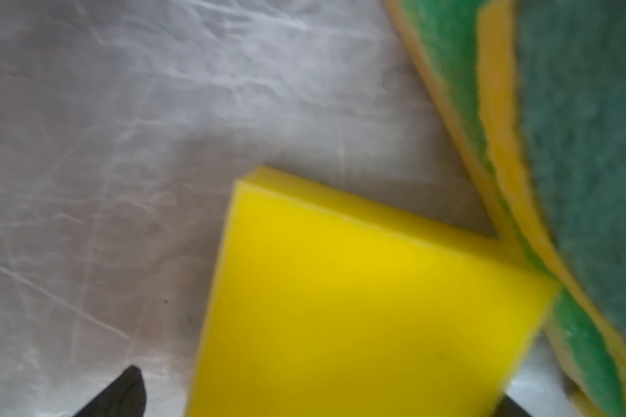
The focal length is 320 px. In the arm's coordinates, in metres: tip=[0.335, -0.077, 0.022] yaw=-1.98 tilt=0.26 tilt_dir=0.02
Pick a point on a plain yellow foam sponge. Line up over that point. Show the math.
Plain yellow foam sponge: at (360, 409)
Where the gripper would land: (298, 388)
Gap right in the image ≈ 0.017 m
Gap up in the image ≈ 0.009 m (measured in the arm's xy plane; from this camera angle, the point appears below the landing spot)
Image right, in the arm's axes = (cos(yaw), sin(yaw)) = (cos(-1.98), sin(-1.98)) = (-0.398, -0.917)
Image up, in the arm's axes = (-sin(yaw), cos(yaw)) = (0.917, -0.398)
Move = gap right × image right + gap up × image up = 0.017 × (-0.398, -0.917) + 0.009 × (0.917, -0.398) = (0.001, -0.019) m
Goal = tip + move = (0.335, -0.077) + (0.001, -0.019) = (0.336, -0.096) m
Length of the move = √(0.001² + (-0.019)²) = 0.019 m
Already lined up (within 0.02 m)? 0.019 < 0.02, so yes
